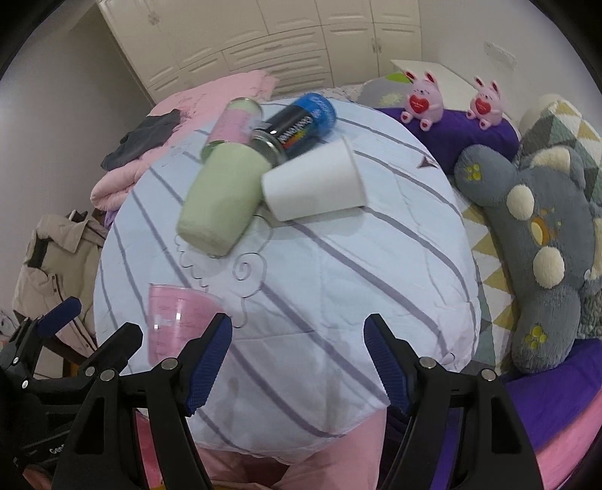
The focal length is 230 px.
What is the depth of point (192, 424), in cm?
15.9
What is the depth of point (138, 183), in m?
0.38
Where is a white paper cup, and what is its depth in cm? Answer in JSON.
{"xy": [320, 181], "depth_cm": 18.7}
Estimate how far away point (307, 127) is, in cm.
25.0
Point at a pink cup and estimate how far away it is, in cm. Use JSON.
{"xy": [180, 313], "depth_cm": 15.6}
